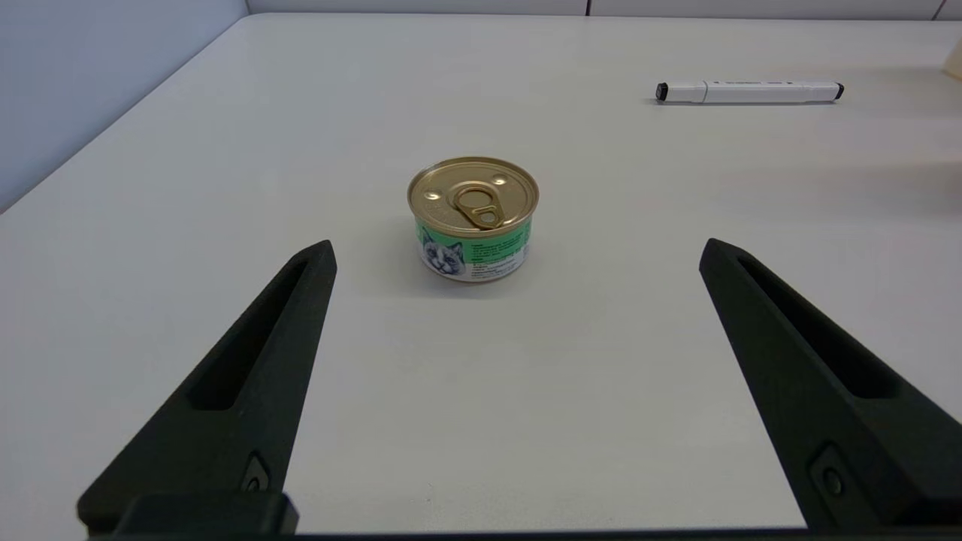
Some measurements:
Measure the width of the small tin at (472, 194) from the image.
54 millimeters
